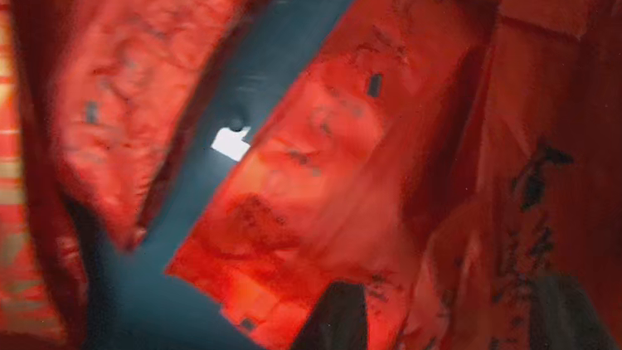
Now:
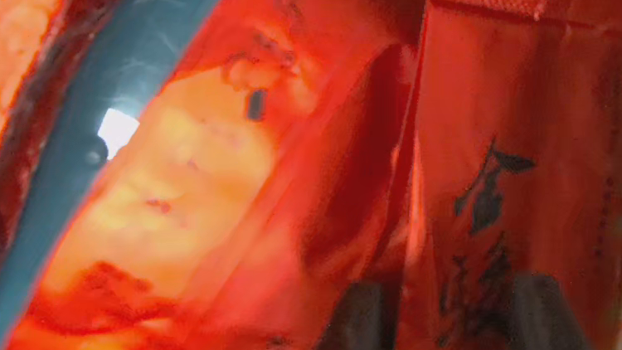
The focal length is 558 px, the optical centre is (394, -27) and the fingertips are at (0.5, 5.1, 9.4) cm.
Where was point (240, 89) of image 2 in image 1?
[364, 73]
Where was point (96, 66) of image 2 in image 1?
[244, 51]
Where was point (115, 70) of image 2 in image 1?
[258, 55]
